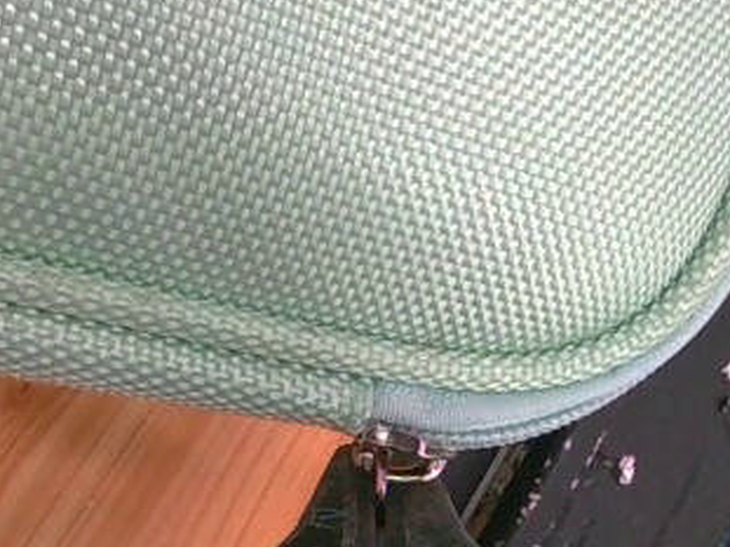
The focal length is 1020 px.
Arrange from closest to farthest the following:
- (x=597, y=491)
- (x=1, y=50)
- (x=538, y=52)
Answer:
(x=1, y=50) → (x=538, y=52) → (x=597, y=491)

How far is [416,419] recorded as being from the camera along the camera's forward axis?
0.113m

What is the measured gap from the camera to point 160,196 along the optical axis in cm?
10.2

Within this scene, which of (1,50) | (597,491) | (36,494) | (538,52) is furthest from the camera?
(597,491)

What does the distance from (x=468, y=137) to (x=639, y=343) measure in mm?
32

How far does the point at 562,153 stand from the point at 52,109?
56 mm

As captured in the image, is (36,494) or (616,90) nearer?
(616,90)

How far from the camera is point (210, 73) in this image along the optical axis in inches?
4.09

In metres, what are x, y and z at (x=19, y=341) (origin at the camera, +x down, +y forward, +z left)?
(0.007, 0.097, 0.033)

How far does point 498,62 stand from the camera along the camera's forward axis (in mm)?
115

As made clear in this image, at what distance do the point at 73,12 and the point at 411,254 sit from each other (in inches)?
1.65

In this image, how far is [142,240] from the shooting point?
4.02 inches

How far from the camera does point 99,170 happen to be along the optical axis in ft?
0.328

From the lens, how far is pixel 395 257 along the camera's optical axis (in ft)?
0.365

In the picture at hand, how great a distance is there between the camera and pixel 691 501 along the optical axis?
0.249 metres

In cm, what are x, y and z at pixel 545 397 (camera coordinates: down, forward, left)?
(1.5, 11.7, -2.1)

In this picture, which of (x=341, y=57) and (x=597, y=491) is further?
(x=597, y=491)

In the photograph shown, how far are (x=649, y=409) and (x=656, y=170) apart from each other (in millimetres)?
133

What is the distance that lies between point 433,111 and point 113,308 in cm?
4.0

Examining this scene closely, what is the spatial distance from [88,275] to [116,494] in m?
0.102

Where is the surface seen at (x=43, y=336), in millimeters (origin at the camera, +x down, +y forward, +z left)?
(6, 97, 31)

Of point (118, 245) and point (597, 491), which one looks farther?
point (597, 491)

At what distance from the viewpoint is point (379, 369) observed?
11.0 cm
